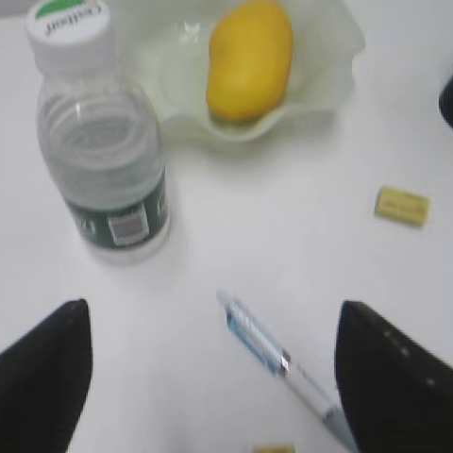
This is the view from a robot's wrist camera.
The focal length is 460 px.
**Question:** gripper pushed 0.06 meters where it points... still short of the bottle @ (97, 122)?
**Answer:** yes

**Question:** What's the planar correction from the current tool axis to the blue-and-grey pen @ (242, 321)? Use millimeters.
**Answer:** In gripper coordinates, pointing the fingers straight at the blue-and-grey pen @ (242, 321) calls for a shift of 21 millimeters to the right and 91 millimeters down.

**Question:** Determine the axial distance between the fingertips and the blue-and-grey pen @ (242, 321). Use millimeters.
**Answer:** I'd say 137 millimeters.

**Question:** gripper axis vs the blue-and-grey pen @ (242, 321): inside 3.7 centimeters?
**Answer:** no

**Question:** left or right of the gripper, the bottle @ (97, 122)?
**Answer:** Left, judging by the image.

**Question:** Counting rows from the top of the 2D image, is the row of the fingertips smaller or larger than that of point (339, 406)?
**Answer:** The row number is smaller for the fingertips.

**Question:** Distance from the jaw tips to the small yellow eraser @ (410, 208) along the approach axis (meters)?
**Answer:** 0.197 meters ahead.

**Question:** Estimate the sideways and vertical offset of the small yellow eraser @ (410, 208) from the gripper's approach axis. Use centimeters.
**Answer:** You'd move 13.9 centimeters to the right and 4.0 centimeters down.

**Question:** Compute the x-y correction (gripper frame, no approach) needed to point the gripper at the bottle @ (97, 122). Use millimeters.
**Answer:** The alignment correction needed for the bottle @ (97, 122) in the gripper frame is 49 millimeters to the left and 35 millimeters up.

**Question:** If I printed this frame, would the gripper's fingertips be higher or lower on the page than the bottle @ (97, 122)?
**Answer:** The gripper's fingertips are lower in the frame.

